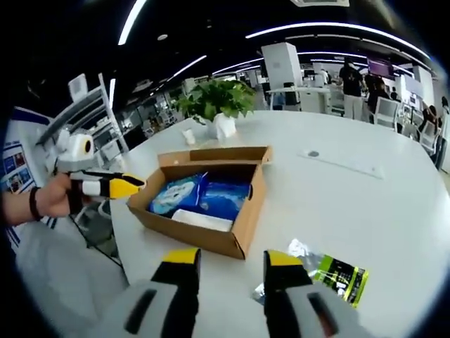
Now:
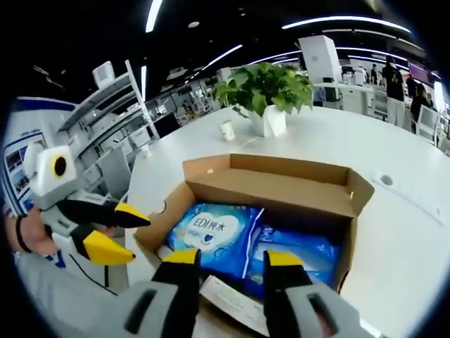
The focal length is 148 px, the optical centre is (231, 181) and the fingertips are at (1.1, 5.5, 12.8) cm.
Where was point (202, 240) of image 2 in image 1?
[172, 197]
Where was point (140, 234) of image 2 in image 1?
[130, 203]
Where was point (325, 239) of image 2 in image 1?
[246, 183]
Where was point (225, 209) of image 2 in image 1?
[185, 180]
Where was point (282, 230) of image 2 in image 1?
[220, 182]
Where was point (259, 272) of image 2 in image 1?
[205, 201]
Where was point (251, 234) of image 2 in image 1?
[200, 184]
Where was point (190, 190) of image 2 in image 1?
[163, 174]
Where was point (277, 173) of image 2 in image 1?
[221, 158]
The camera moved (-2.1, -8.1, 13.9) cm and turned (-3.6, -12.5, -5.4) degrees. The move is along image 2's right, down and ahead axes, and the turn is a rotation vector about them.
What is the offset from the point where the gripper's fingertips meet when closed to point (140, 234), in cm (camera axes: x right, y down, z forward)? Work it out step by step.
Match in image 1: (130, 203)
Lens distortion: too large to triangulate
Depth by eye: about 21.1 cm
Right of the camera: about -15.9 cm
Down from the camera: about 9.3 cm
From the fingertips = (right, down, depth) - fingertips = (-15.9, 9.3, 21.1) - (1.1, 5.5, 12.8) = (-17.0, 3.8, 8.3) cm
Between the fingers? no
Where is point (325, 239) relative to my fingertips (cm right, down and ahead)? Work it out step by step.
Match in image 1: (246, 183)
Lens distortion: too large to triangulate
Depth by eye: about 14.0 cm
Right of the camera: about 11.2 cm
Down from the camera: about 6.9 cm
From the fingertips = (right, down, depth) - fingertips = (11.2, 6.9, 14.0) - (1.1, 5.5, 12.8) = (10.1, 1.4, 1.2) cm
Between the fingers? no
